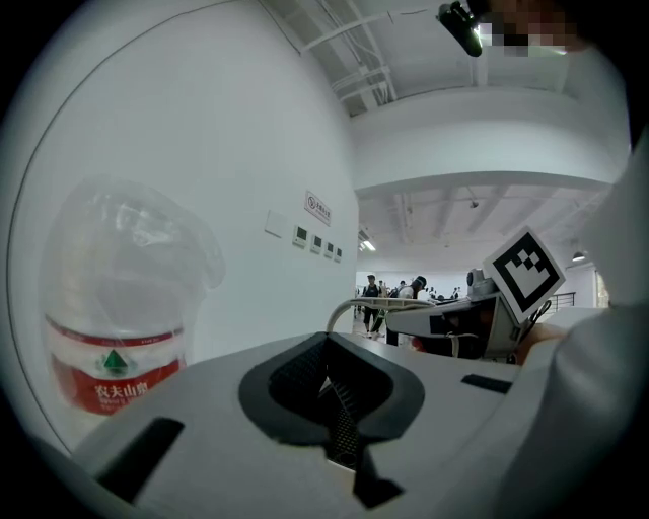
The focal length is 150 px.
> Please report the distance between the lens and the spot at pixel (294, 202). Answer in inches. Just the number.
26.2
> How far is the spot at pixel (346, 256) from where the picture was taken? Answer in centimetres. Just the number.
113.9
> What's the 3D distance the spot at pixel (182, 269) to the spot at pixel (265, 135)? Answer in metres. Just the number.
0.634
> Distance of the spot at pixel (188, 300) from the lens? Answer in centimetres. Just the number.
16.9
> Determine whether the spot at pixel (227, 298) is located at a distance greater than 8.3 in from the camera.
Yes
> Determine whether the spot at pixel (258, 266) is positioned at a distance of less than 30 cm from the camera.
No
